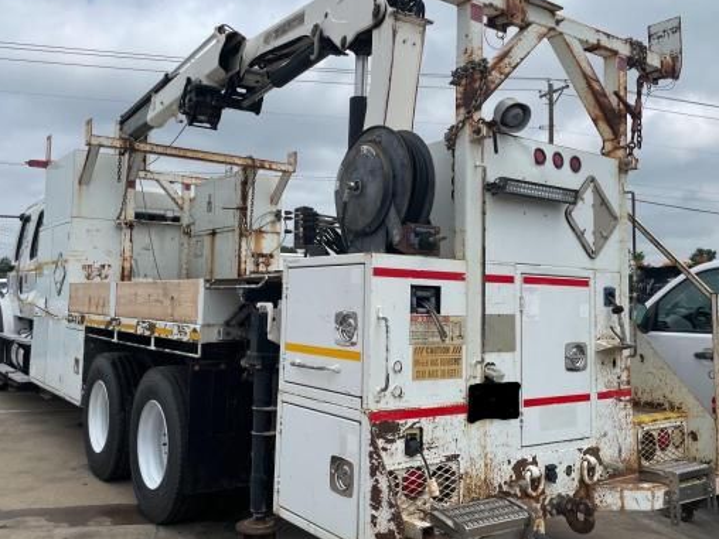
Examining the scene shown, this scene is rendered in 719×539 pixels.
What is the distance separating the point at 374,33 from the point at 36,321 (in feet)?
21.8

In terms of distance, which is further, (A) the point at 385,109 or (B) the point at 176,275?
(B) the point at 176,275

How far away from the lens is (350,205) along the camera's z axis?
412cm

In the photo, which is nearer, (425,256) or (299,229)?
(425,256)

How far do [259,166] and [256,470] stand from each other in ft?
16.1

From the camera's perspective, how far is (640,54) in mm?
4938

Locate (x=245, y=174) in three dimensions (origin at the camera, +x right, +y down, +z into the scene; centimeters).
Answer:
(-129, -108, 843)

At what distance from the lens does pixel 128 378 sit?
6431 mm

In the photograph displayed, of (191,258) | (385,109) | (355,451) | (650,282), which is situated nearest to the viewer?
(355,451)

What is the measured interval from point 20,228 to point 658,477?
938cm

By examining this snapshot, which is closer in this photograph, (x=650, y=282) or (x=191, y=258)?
(x=650, y=282)

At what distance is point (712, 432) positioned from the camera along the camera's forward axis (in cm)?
476

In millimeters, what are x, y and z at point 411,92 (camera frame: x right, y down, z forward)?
(302, -1036, 4328)

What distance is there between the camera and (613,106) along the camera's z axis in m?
4.76

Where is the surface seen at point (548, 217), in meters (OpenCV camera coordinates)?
(1.08, -0.30, 4.24)

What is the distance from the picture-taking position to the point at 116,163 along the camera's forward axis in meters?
8.36

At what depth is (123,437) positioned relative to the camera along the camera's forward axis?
6.42 metres

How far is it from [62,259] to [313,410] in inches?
218

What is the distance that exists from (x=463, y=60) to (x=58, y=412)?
8.52m

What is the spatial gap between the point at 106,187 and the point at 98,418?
2.71m

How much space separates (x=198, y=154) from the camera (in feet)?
27.8

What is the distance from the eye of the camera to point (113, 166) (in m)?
8.35

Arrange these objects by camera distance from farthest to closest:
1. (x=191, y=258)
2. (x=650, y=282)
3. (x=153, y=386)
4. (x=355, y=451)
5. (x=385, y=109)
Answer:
(x=191, y=258) > (x=650, y=282) > (x=153, y=386) > (x=385, y=109) > (x=355, y=451)
